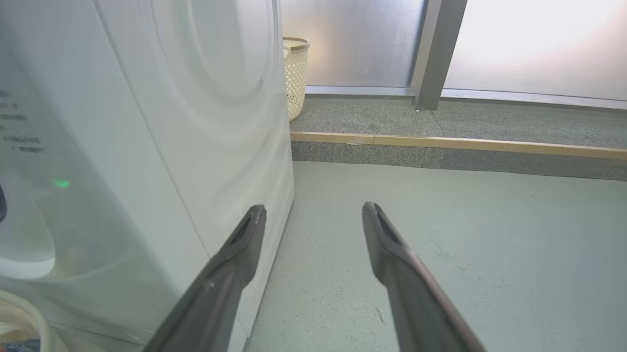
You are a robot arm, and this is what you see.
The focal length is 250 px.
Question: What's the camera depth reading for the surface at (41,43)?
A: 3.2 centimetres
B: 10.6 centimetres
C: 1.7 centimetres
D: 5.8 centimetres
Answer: B

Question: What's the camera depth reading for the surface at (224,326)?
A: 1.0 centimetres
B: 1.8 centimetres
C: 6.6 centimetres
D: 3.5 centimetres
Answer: C

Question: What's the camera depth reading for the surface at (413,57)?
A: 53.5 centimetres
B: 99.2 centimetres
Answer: B

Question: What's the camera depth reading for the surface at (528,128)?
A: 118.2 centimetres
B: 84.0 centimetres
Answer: B

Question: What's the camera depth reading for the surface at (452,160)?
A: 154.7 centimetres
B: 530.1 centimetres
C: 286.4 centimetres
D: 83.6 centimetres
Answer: D

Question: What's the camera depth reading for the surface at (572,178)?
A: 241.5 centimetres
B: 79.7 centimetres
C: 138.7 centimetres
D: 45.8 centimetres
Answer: B

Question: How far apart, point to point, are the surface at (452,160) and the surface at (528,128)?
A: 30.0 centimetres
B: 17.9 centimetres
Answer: A

